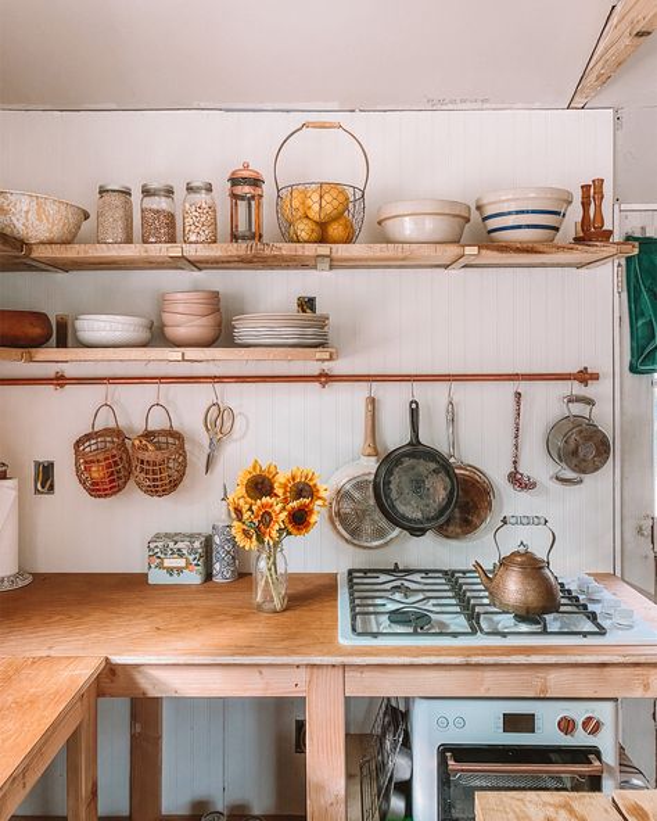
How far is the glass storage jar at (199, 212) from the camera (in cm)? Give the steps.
Edge pixels: (200, 180), (199, 244)
True span ≈ 18.3 cm
Span in pixels = √((200 - 199)² + (244 - 180)²) = 64 px
Focal length ≈ 740 px
Depth = focal length × true span / span in pixels = 740 × 18.3 / 64 = 211.6 cm
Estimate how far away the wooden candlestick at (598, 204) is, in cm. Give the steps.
Edge pixels: (598, 177), (598, 230)
True span ≈ 15.4 cm
Span in pixels = 230 - 177 = 53 px
Depth = focal length × true span / span in pixels = 740 × 15.4 / 53 = 215.0 cm
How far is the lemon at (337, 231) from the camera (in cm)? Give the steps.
Edge pixels: (322, 230), (354, 230)
True span ≈ 9.2 cm
Span in pixels = 354 - 322 = 32 px
Depth = focal length × true span / span in pixels = 740 × 9.2 / 32 = 212.7 cm
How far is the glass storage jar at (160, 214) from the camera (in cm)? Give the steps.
Edge pixels: (157, 183), (159, 244)
True span ≈ 17.8 cm
Span in pixels = √((159 - 157)² + (244 - 183)²) = 61 px
Depth = focal length × true span / span in pixels = 740 × 17.8 / 61 = 215.9 cm
